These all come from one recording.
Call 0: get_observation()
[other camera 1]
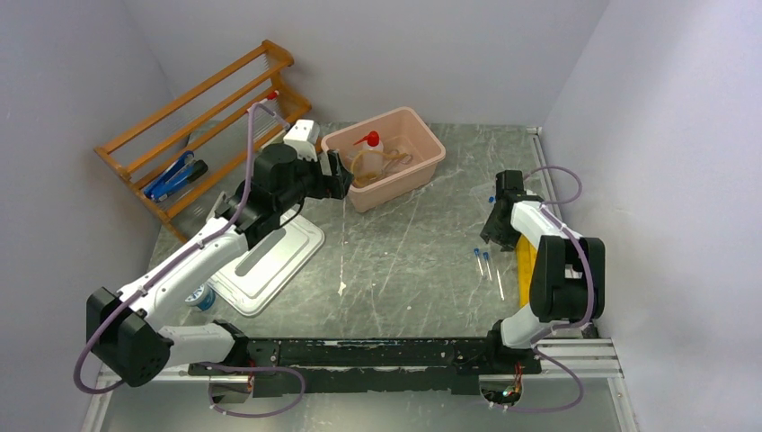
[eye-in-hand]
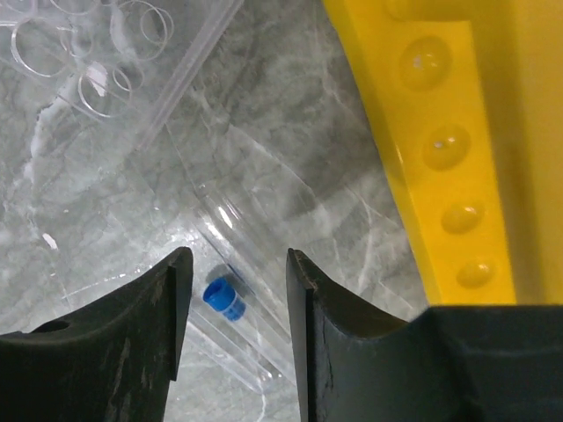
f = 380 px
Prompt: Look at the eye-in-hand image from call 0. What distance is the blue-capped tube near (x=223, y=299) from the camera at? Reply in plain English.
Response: The blue-capped tube near (x=223, y=299) is at a depth of 0.172 m.

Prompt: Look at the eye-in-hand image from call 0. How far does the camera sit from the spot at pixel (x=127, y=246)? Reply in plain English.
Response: In camera coordinates, the spot at pixel (x=127, y=246) has a depth of 0.163 m.

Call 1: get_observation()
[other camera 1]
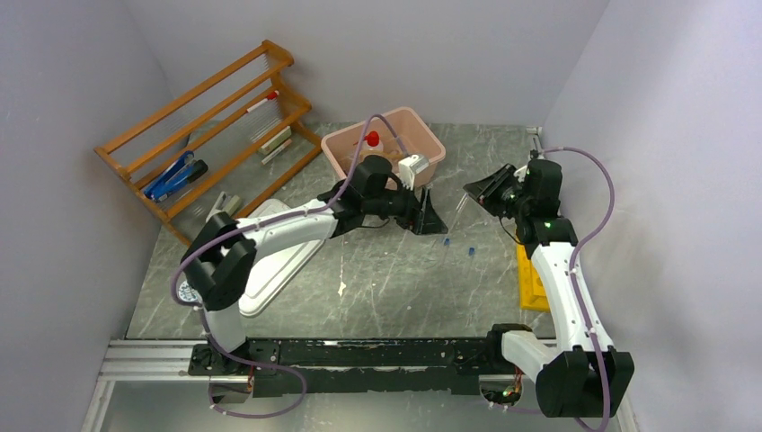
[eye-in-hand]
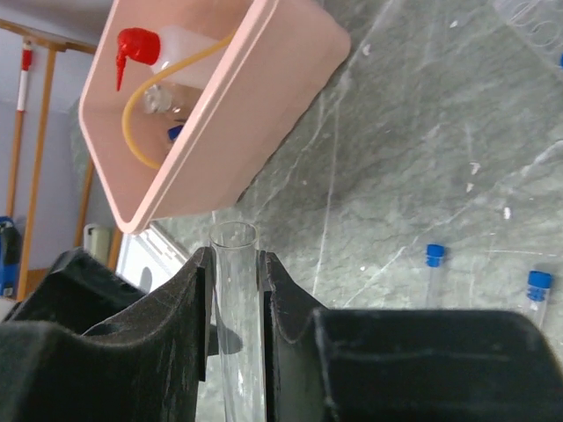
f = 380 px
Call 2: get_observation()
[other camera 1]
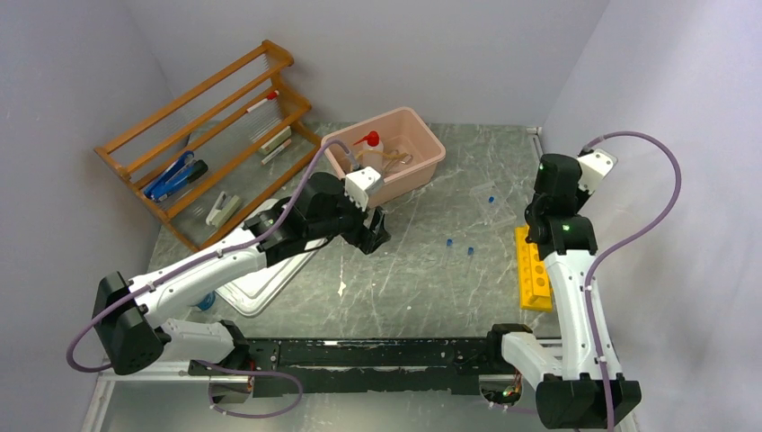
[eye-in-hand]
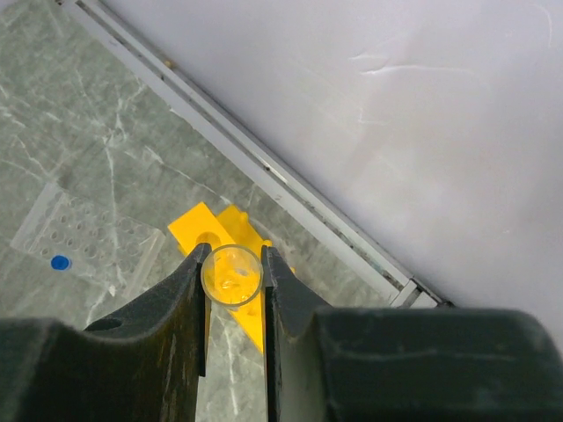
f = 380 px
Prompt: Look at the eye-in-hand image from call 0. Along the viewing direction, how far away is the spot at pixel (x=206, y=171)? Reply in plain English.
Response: The range from the camera to the spot at pixel (x=206, y=171) is 0.151 m.

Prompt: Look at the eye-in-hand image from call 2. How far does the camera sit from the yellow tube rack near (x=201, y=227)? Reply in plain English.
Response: Along the camera's viewing axis, the yellow tube rack near (x=201, y=227) is 0.330 m out.

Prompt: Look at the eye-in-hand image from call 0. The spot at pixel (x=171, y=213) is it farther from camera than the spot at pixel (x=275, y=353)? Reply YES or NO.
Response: NO

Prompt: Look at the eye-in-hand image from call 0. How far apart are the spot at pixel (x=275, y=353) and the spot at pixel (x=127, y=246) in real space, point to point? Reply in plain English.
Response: As the crow flies, the spot at pixel (x=275, y=353) to the spot at pixel (x=127, y=246) is 0.097 m.

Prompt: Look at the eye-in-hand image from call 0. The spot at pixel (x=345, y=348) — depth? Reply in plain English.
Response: The distance from the camera to the spot at pixel (x=345, y=348) is 0.064 m.

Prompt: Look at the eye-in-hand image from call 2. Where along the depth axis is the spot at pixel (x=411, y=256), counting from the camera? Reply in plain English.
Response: The spot at pixel (x=411, y=256) sits 0.445 m from the camera.

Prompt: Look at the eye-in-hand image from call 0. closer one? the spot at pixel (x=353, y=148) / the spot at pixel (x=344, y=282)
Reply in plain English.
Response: For the spot at pixel (x=353, y=148) versus the spot at pixel (x=344, y=282), closer to the camera is the spot at pixel (x=353, y=148).

